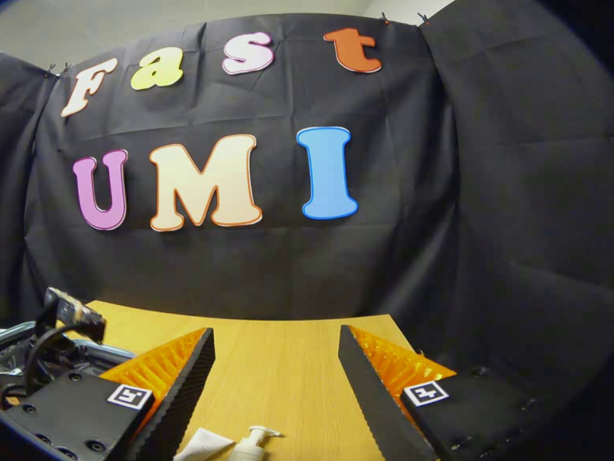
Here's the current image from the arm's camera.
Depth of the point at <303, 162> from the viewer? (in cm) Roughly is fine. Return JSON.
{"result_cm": 78}

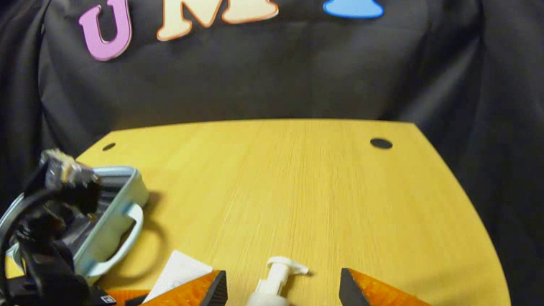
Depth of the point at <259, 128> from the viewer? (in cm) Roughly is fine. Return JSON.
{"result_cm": 67}

